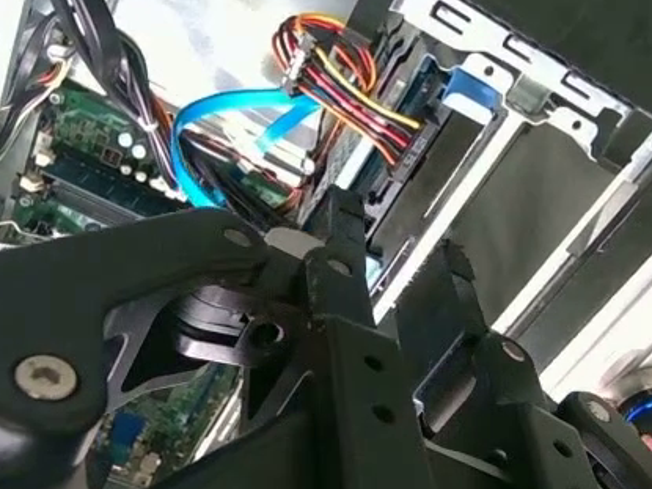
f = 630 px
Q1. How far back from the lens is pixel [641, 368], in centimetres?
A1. Around 45.4 centimetres.

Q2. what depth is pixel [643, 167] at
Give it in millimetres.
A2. Around 204 millimetres.

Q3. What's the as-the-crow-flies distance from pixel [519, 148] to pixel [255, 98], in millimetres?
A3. Around 170 millimetres.

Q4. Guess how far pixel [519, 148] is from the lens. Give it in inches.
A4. Around 13.8 inches.

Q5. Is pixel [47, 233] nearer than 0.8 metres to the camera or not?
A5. Yes.

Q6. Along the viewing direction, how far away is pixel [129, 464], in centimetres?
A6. Around 46.6 centimetres.

